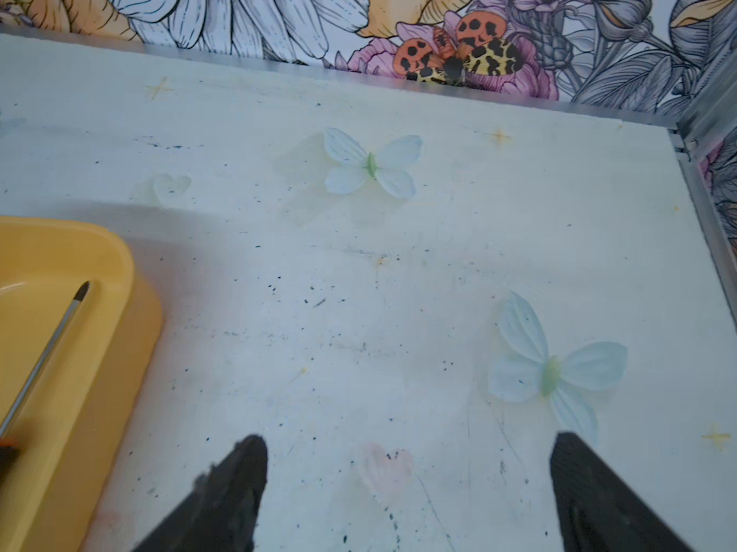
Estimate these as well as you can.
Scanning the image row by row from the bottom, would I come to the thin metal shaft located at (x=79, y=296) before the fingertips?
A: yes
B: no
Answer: B
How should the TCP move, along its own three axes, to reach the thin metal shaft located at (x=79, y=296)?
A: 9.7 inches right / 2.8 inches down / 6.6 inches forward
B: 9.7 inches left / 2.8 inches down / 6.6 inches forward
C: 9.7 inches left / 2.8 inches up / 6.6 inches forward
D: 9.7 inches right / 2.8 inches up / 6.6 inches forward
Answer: B
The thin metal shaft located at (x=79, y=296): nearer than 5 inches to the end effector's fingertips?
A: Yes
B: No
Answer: B
